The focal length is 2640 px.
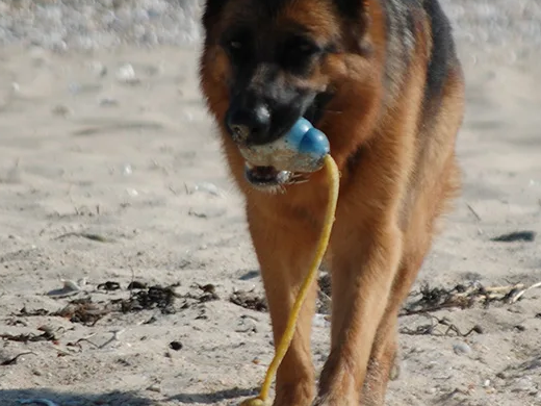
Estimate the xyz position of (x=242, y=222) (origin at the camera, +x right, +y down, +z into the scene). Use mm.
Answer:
(-158, 110, 15175)

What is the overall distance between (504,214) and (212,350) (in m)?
4.64

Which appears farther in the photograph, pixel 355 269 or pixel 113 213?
pixel 113 213

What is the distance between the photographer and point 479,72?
2251 cm

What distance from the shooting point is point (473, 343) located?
1205cm

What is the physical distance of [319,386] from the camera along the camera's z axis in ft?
31.6

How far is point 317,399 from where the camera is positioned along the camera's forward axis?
946 centimetres

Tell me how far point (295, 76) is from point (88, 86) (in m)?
10.5

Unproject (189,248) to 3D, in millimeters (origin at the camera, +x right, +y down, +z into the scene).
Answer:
(-433, 243, 14218)

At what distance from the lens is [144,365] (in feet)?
36.6

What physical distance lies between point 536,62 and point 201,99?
4792mm

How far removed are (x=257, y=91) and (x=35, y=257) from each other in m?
4.39

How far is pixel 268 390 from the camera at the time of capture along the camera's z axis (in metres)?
10.9

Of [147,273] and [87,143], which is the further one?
[87,143]

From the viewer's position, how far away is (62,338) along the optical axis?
459 inches

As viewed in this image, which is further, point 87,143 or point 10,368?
point 87,143

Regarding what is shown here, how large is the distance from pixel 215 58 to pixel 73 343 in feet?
6.66

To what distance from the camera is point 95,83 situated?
20.2 meters

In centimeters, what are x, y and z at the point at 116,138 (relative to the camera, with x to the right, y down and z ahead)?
(-104, -43, 1776)

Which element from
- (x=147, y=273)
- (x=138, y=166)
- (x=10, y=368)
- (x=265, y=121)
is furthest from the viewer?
(x=138, y=166)

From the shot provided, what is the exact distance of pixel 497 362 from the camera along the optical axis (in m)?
11.7

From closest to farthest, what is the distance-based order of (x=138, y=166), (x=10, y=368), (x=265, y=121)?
(x=265, y=121) → (x=10, y=368) → (x=138, y=166)

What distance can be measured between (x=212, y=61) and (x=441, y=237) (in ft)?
16.6
